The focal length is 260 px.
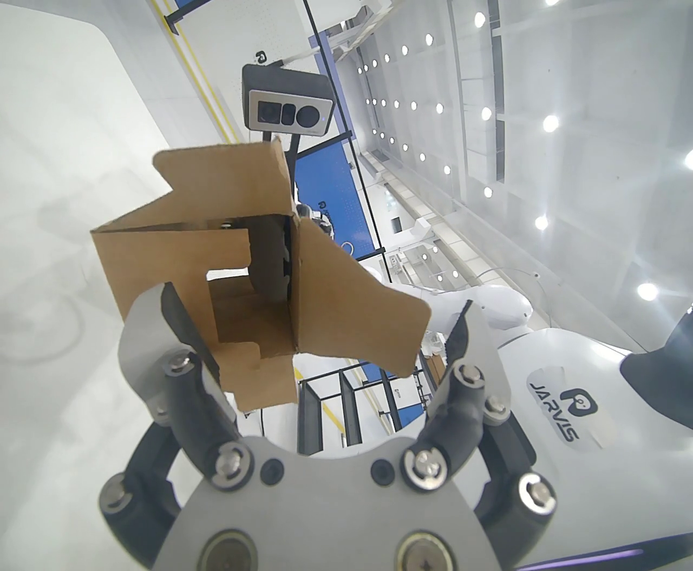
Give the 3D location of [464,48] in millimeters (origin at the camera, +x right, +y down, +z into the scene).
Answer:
(2072, -3750, 3730)

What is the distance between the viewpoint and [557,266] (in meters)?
3.829

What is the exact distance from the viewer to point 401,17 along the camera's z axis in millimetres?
4425

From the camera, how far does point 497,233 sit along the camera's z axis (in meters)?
4.519

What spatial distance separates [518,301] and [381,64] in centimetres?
724.7

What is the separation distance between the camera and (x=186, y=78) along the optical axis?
2.077 m

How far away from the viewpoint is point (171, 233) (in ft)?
0.320

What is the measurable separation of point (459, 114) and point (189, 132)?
14.864 feet

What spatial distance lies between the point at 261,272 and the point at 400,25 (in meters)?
6.758

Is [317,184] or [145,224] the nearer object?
[145,224]

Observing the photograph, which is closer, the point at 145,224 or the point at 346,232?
the point at 145,224

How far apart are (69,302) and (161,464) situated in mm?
277

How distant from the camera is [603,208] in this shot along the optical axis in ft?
9.600

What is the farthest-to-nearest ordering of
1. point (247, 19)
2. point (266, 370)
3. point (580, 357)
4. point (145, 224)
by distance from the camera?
point (247, 19)
point (580, 357)
point (266, 370)
point (145, 224)

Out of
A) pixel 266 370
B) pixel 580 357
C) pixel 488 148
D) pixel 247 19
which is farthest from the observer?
pixel 488 148

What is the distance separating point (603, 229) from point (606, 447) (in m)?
4.301

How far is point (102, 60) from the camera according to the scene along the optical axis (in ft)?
1.191

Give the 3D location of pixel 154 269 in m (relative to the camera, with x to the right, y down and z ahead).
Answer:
(-0.072, -0.008, 0.103)

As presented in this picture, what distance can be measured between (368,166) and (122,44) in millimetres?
5687

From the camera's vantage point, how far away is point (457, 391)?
7.3cm

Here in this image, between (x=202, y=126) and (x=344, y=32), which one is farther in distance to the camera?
(x=344, y=32)

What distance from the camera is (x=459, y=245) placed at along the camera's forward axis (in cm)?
545.5

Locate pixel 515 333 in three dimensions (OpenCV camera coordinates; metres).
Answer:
(0.326, 0.077, 0.446)
